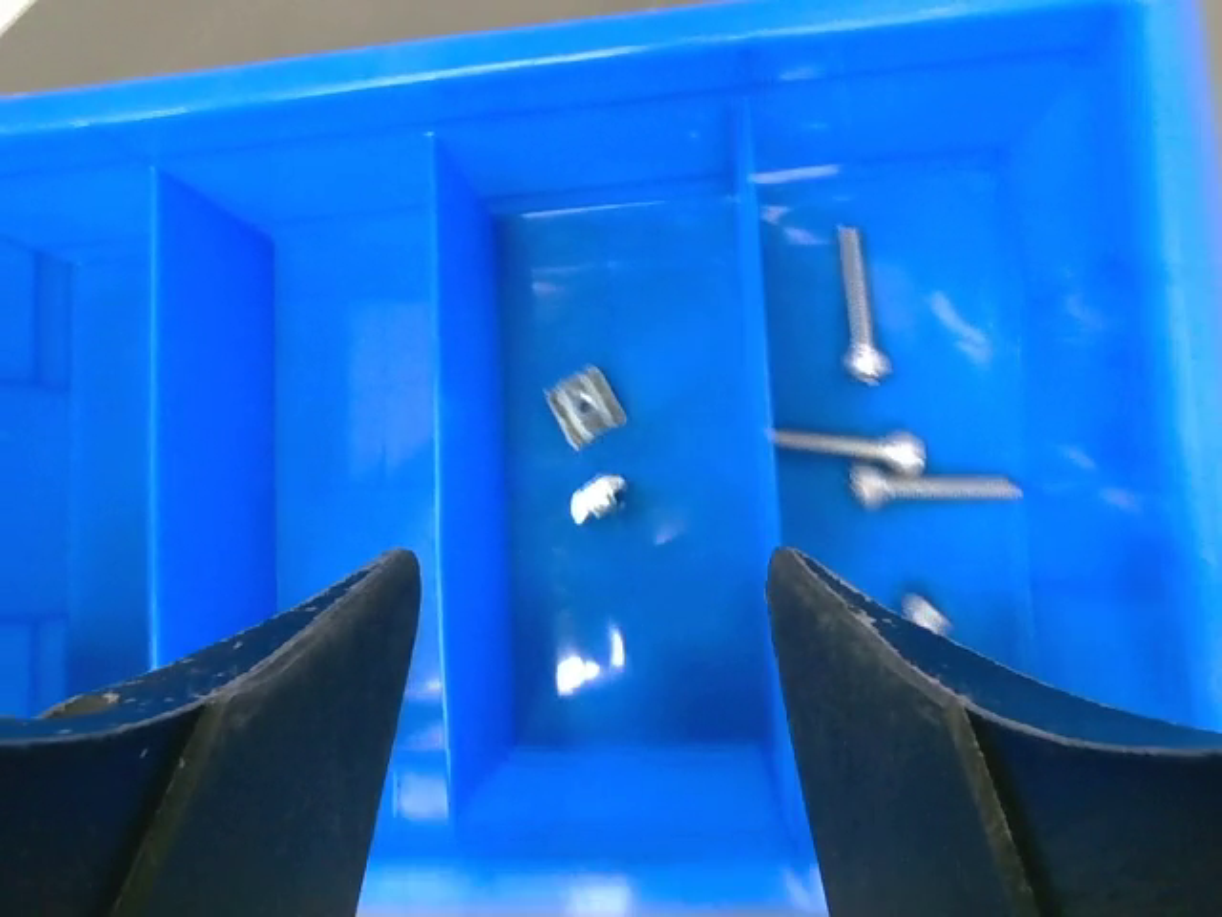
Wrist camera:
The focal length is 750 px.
Could a parallel gripper set to 0.035 m close around the small square nut? (Y/N) -> Y
